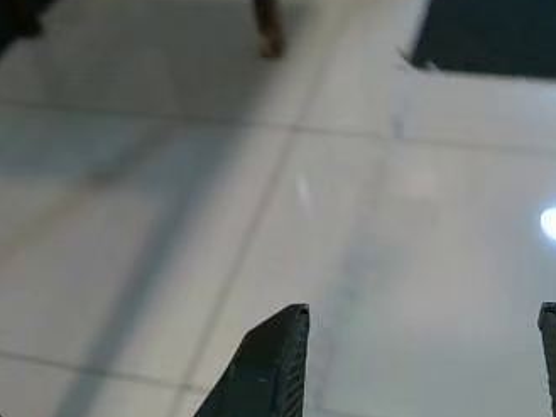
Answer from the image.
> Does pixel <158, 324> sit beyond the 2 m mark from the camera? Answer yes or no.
No.
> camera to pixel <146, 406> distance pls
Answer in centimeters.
89
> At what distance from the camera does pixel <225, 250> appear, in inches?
41
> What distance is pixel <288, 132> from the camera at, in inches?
48
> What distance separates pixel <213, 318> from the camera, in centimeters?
96
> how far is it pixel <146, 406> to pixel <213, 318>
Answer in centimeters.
15
